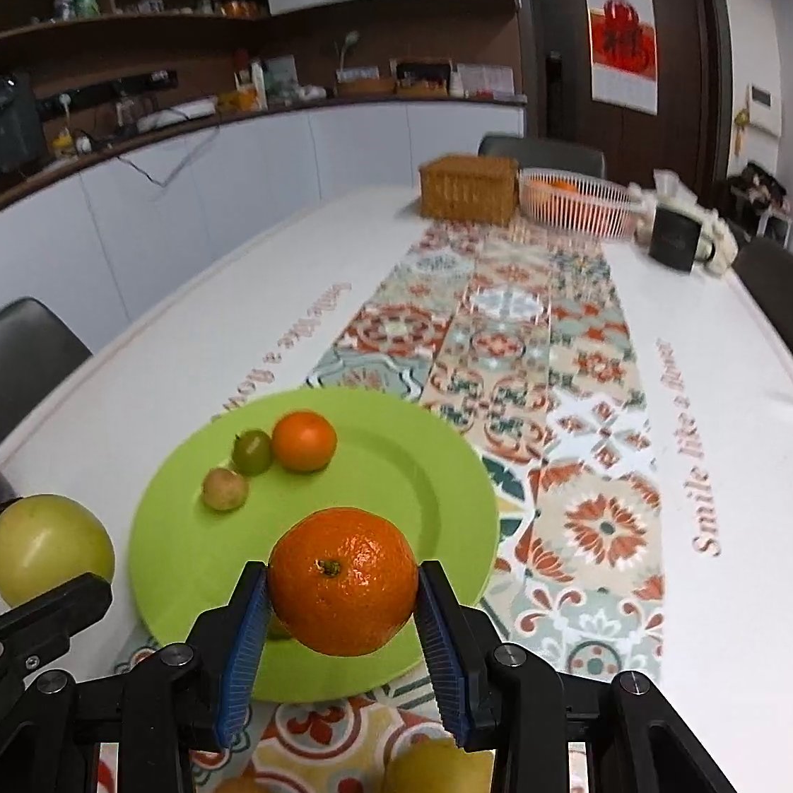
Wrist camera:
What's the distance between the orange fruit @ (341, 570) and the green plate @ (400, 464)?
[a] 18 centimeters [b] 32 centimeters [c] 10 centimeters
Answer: a
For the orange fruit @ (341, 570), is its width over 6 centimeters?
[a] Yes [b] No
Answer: b
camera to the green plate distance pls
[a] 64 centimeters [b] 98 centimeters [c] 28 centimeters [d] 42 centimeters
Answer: c
